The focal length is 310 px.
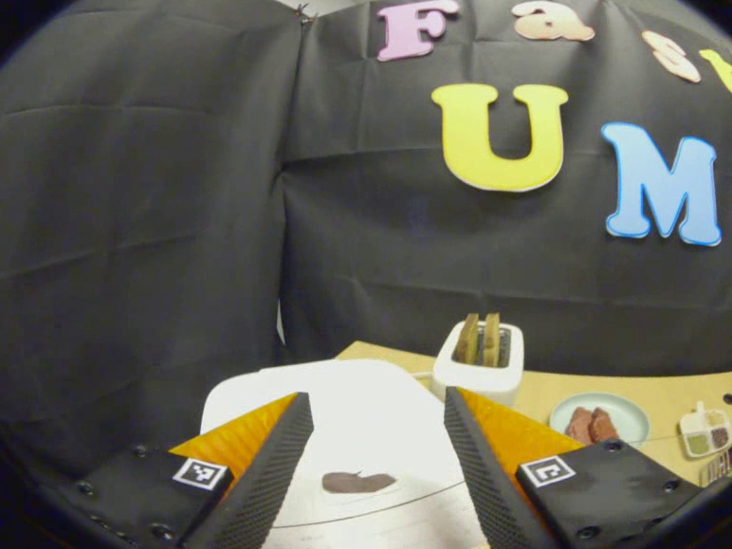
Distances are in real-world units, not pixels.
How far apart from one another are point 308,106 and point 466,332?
919 millimetres

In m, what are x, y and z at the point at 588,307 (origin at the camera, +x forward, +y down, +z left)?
(0.585, 0.098, -0.536)

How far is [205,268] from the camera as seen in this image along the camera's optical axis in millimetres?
766

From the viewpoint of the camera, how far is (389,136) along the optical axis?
756mm

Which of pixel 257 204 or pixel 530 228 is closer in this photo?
pixel 530 228

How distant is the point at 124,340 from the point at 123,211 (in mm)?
372

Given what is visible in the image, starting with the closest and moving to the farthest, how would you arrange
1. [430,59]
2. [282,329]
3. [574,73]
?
1. [574,73]
2. [430,59]
3. [282,329]

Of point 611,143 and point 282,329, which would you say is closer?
point 611,143

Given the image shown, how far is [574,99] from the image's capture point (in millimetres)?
490

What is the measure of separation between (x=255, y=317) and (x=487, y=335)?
727 millimetres

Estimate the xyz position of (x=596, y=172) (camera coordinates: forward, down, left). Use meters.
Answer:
(0.512, -0.265, -0.536)

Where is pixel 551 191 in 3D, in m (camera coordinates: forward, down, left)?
(0.583, -0.217, -0.431)

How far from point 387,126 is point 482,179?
1.049 ft

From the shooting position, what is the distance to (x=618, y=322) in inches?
21.39

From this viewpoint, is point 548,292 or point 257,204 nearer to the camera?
point 548,292

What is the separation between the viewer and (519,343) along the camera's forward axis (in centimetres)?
47.6

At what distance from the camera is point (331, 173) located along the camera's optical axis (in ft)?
2.84

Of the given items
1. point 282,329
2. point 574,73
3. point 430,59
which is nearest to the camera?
point 574,73

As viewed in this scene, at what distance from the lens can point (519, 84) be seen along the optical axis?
0.55 m

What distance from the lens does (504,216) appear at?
0.66 metres

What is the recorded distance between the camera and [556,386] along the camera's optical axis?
55.5cm

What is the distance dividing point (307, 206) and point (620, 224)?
890mm

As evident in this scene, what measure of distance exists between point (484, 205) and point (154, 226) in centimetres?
83.3
